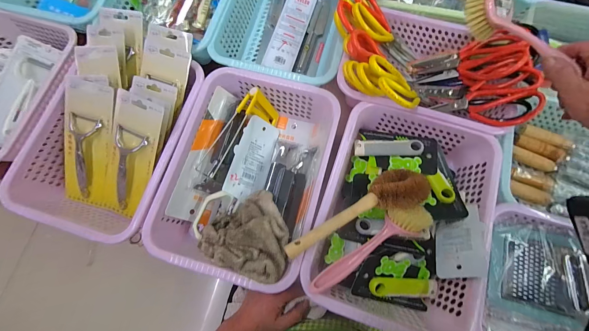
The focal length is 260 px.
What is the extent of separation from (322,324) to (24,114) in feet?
2.22

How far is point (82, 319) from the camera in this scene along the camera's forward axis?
1.12 metres

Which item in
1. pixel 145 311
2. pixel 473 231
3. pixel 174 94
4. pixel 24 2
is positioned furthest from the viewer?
pixel 145 311

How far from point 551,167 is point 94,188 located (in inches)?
33.31

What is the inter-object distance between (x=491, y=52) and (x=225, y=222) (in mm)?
551

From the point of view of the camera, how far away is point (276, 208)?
408mm

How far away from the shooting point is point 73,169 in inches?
18.88

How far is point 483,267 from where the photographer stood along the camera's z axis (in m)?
0.37

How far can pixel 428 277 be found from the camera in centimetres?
43.3

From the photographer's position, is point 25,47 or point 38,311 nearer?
point 25,47

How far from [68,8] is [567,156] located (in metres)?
1.09

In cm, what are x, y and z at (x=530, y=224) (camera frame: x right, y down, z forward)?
(36.8, 9.3, 40.5)

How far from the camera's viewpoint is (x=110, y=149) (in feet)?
1.50

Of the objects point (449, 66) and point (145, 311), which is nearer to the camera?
point (449, 66)

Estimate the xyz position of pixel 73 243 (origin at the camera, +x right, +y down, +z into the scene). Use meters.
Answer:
(-0.944, 0.332, 1.110)

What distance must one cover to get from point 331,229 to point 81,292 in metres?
1.31

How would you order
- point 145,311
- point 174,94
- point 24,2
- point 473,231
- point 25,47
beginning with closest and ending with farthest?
point 473,231, point 174,94, point 25,47, point 24,2, point 145,311

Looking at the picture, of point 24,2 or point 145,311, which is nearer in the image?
point 24,2

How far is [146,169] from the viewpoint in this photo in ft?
1.48

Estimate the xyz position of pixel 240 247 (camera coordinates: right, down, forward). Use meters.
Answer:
(-0.079, 0.119, 0.377)

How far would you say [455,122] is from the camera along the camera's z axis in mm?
433

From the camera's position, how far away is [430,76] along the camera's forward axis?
53.1 cm

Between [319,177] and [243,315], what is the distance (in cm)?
26.1
